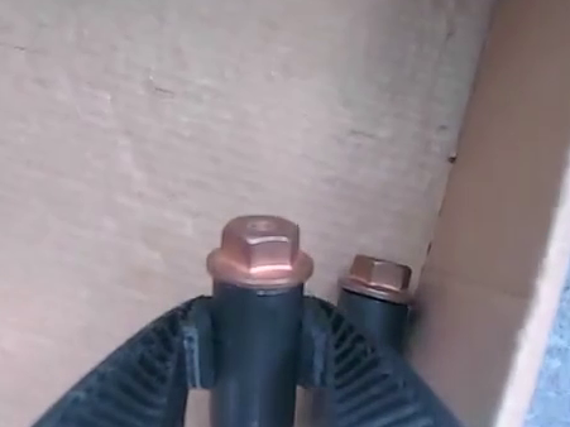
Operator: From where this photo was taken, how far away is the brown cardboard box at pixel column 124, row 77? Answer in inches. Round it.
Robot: I'd say 7 inches.
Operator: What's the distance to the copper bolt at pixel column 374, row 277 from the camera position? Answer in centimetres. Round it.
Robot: I'd estimate 15 centimetres.
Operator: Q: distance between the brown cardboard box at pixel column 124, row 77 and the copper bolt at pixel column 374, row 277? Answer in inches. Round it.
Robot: The distance is about 4 inches.
